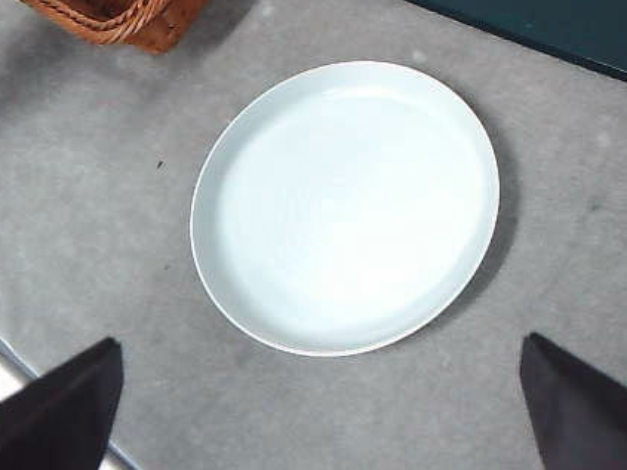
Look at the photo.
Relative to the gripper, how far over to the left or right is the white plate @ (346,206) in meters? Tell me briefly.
Close to 0.014 m right.
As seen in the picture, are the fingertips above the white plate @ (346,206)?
No.
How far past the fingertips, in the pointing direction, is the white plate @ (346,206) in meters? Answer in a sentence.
The white plate @ (346,206) is 0.267 m ahead.
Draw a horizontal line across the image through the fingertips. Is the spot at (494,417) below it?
Yes.
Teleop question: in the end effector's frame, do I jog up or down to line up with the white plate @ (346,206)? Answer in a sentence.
You'd move down.
